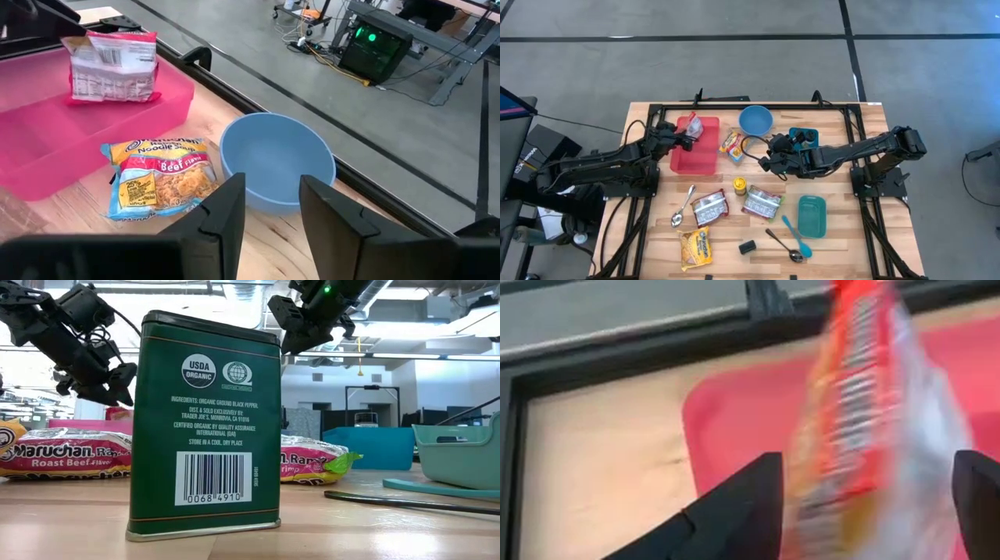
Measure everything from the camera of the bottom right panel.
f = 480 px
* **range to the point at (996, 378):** 23.1 centimeters
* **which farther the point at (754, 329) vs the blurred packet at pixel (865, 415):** the point at (754, 329)
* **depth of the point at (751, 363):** 29.2 centimeters
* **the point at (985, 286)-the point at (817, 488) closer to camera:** the point at (817, 488)
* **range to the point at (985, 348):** 21.2 centimeters
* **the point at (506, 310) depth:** 177.7 centimeters
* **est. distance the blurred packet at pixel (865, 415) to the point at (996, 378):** 14.0 centimeters
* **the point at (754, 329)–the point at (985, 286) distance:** 16.6 centimeters
